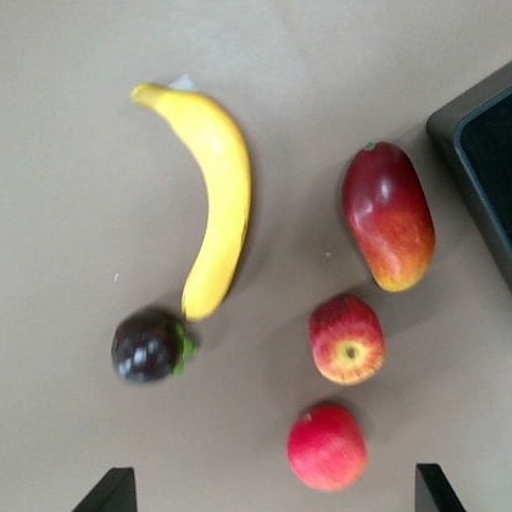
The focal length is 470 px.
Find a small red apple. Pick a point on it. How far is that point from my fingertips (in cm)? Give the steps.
Where the fingertips would meet: at (278, 476), depth ≈ 16.4 cm
Small red apple: at (327, 450), depth ≈ 43.5 cm
Ahead = object depth - fingertip depth = 43.5 - 16.4 = 27.1 cm
Right of the fingertips ≈ 2.8 cm
Down from the fingertips ≈ 7.8 cm
Distance = sqrt(ahead^2 + right^2 + down^2) = sqrt(27.1^2 + 2.8^2 + 7.8^2) = 28.3 cm
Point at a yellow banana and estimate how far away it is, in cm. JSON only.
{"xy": [205, 128], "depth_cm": 34.1}
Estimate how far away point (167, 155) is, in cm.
37.7
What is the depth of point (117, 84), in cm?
35.3
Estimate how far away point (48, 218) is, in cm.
39.2
